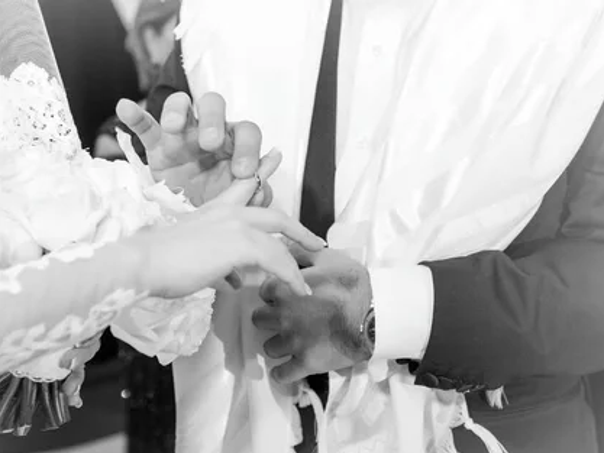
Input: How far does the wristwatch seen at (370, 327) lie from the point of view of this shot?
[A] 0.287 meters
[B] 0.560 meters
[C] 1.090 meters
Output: C
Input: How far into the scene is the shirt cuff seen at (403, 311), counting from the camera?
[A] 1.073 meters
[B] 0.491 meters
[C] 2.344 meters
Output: A
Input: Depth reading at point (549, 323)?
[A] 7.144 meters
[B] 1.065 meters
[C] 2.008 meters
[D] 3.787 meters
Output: B
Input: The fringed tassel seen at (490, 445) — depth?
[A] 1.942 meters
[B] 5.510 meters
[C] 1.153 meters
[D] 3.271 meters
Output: C
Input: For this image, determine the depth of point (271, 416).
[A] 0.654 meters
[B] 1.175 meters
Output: B
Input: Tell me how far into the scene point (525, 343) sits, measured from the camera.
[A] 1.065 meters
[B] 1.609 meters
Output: A
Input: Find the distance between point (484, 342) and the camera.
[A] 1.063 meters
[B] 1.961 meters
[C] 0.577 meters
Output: A
